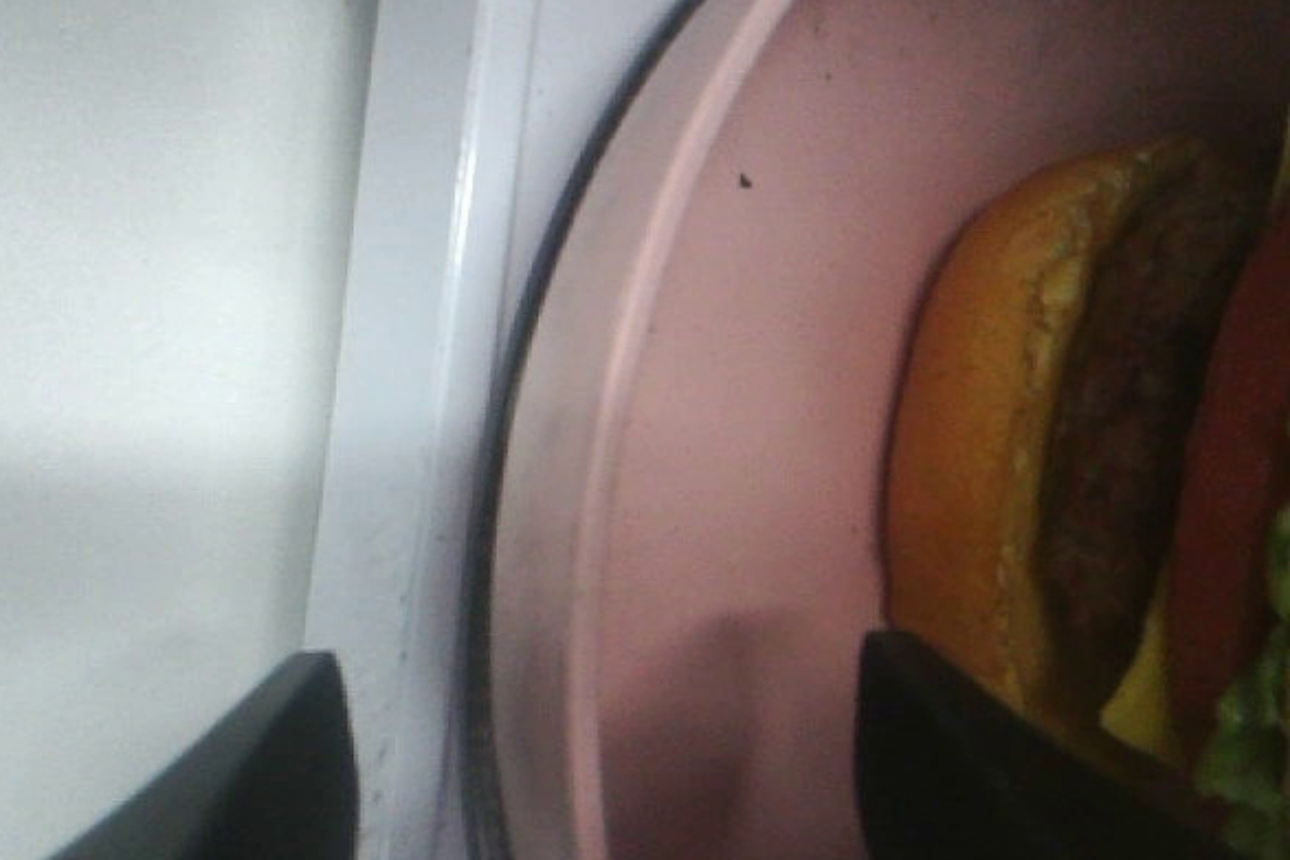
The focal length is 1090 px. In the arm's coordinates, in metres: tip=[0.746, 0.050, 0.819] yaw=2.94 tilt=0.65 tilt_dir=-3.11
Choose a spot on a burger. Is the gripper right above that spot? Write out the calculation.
Burger: at (1086, 478)
Spot straight below the gripper: (508, 667)
Offset right in the image ≈ 0.067 m
Offset up in the image ≈ 0.020 m
Image right, in the arm's axes = (cos(yaw), sin(yaw)) = (cos(2.94), sin(2.94)) = (-0.980, 0.200)
Image up, in the arm's axes = (-sin(yaw), cos(yaw)) = (-0.200, -0.980)
Move = offset right × image right + offset up × image up = 0.067 × (-0.980, 0.200) + 0.020 × (-0.200, -0.980) = (-0.070, -0.006) m
New position = tip + move = (0.746, 0.050) + (-0.070, -0.006) = (0.676, 0.044) m
Length of the move = √((-0.070)² + (-0.006)²) = 0.070 m
Lined up (within 0.02 m)? 0.070 ≥ 0.02, so no
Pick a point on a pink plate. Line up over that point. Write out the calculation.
Pink plate: at (853, 93)
Spot straight below the gripper: (508, 667)
Offset right in the image ≈ 0.059 m
Offset up in the image ≈ 0.069 m
Image right, in the arm's axes = (cos(yaw), sin(yaw)) = (cos(2.94), sin(2.94)) = (-0.980, 0.200)
Image up, in the arm's axes = (-sin(yaw), cos(yaw)) = (-0.200, -0.980)
Move = offset right × image right + offset up × image up = 0.059 × (-0.980, 0.200) + 0.069 × (-0.200, -0.980) = (-0.072, -0.056) m
New position = tip + move = (0.746, 0.050) + (-0.072, -0.056) = (0.674, -0.006) m
Length of the move = √((-0.072)² + (-0.056)²) = 0.091 m
Already lined up (within 0.02 m)? 0.091 ≥ 0.02, so no
